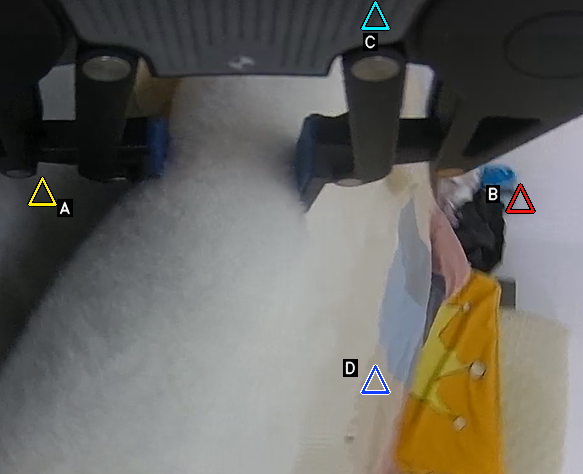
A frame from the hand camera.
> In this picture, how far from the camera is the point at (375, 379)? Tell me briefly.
Depth: 72.5 centimeters.
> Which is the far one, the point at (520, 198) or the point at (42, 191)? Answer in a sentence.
The farther one is the point at (520, 198).
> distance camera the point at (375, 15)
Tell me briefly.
Estimated at 5.2 centimeters.
